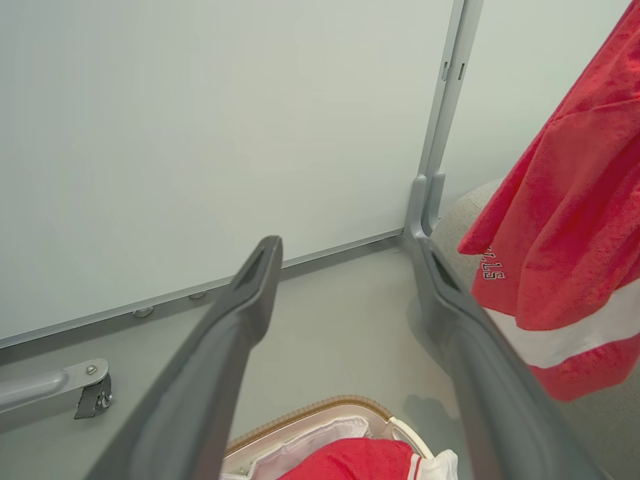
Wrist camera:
Going by depth from the camera, is the point at [30, 368] the nearer one relative to the panel located at [177, 133]?
A: Yes
B: No
B: No

Tell me the distance from the camera to the point at [367, 449].
A: 38.7 cm
B: 79.3 cm
C: 18.9 cm
D: 162.6 cm
A: 38.7 cm

how far between the point at [99, 139] and the panel located at [177, 133]
A: 20.7 cm
B: 10.4 cm
C: 2.7 cm
D: 5.3 cm
B: 10.4 cm

